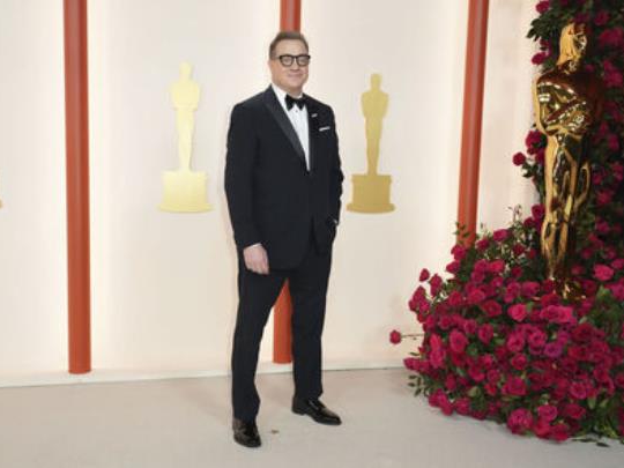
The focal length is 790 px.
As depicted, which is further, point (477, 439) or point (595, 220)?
point (595, 220)

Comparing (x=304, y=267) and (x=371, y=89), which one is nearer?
(x=304, y=267)

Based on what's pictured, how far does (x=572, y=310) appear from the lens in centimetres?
300

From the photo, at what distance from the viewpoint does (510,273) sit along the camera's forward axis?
3398 millimetres

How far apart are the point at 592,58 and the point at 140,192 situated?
210cm

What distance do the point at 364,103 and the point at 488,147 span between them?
2.33 feet

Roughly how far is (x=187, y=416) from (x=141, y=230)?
92 cm

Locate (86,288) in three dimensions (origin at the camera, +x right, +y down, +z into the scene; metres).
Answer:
(-1.01, 0.24, 3.49)

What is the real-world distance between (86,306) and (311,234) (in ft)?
4.05

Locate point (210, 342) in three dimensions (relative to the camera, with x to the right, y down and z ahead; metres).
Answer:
(-0.48, 0.52, 3.76)

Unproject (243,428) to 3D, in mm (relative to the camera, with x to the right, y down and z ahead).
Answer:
(-252, 712, 2880)

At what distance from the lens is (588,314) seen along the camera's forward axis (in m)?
3.04

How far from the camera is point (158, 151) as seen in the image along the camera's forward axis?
355 cm

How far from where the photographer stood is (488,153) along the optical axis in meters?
4.00

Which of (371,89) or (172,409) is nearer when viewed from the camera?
(172,409)

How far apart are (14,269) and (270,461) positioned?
1531 millimetres

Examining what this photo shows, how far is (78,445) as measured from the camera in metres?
2.82

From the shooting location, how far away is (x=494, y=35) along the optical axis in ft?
12.8

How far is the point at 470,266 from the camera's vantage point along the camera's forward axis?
3.47 m

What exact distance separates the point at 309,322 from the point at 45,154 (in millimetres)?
1405

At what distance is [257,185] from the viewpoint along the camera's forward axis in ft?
9.14
